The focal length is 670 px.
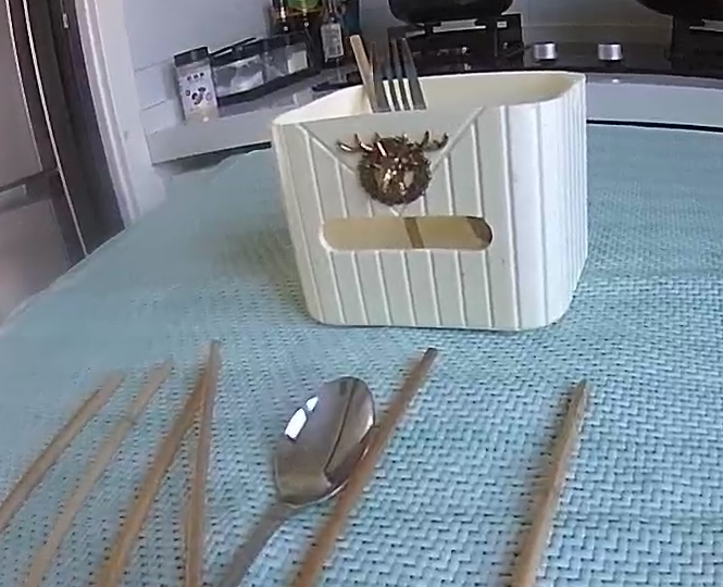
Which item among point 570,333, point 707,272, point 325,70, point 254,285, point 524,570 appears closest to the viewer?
point 524,570

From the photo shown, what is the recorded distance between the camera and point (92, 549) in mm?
271

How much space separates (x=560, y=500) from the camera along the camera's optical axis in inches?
9.30

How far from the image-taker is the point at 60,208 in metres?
1.055

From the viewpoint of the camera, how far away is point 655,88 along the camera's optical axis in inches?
27.52

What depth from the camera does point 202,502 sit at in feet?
0.916

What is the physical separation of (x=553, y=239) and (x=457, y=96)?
0.146 metres

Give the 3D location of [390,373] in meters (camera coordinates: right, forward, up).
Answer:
(0.015, 0.334, -0.040)

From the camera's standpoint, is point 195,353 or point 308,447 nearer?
point 308,447

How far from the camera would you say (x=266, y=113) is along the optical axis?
2.990 feet

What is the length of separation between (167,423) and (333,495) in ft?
0.420

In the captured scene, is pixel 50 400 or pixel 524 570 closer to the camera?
pixel 524 570

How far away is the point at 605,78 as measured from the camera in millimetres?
753

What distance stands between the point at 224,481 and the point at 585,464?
0.159m

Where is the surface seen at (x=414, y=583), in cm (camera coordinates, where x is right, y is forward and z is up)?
(1.6, 21.5, -9.9)

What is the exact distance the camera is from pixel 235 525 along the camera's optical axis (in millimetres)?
260

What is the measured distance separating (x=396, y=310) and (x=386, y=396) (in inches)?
2.92

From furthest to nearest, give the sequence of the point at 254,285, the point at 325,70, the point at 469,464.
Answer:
the point at 325,70
the point at 254,285
the point at 469,464

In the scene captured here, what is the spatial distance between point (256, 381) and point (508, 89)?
23.5cm

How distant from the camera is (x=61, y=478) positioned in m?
0.329

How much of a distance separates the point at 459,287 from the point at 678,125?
50.5cm

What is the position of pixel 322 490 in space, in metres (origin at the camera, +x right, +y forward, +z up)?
(-0.017, 0.262, -0.078)

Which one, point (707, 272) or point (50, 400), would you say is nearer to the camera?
point (707, 272)
